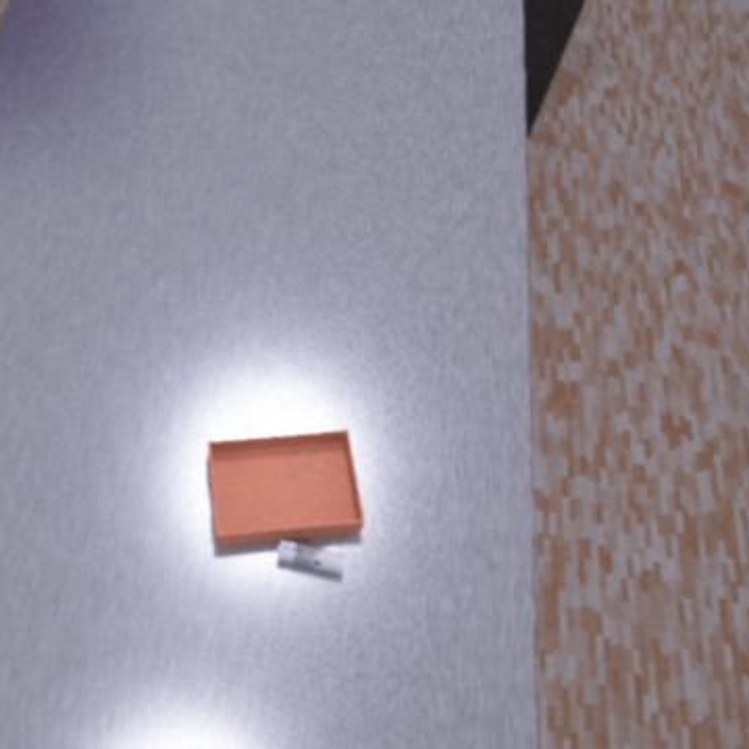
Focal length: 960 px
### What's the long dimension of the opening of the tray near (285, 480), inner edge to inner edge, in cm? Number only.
15.2

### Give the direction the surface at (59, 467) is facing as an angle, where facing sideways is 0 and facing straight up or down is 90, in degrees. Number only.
90

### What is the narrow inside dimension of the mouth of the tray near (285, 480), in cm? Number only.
10.4

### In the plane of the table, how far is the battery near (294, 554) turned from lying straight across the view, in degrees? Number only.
9

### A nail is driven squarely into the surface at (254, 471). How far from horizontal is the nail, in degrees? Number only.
90

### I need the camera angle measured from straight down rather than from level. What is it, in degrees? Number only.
31

